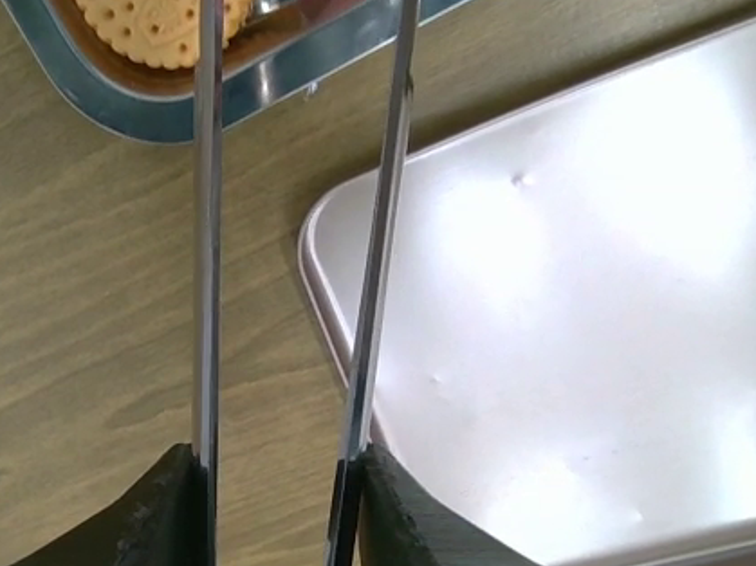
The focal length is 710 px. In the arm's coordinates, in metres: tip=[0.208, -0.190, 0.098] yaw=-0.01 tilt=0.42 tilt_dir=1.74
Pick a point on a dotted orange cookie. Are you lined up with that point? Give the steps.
Dotted orange cookie: at (147, 0)
Spot straight below the gripper: (302, 305)
Error right in the image ~ -0.039 m
Error up in the image ~ 0.089 m
Image right, in the arm's axes = (cos(yaw), sin(yaw)) = (cos(-0.01), sin(-0.01)) = (1.000, -0.010)
Image up, in the arm's axes = (-sin(yaw), cos(yaw)) = (0.010, 1.000)
Move = error right * image right + error up * image up = -0.039 * (1.000, -0.010) + 0.089 * (0.010, 1.000) = (-0.038, 0.089) m
Goal = tip + move = (0.208, -0.190) + (-0.038, 0.089) = (0.170, -0.101) m
Distance to move = sqrt((-0.038)**2 + 0.089**2) = 0.097 m
Lined up (within 0.02 m)? 0.097 >= 0.02, so no
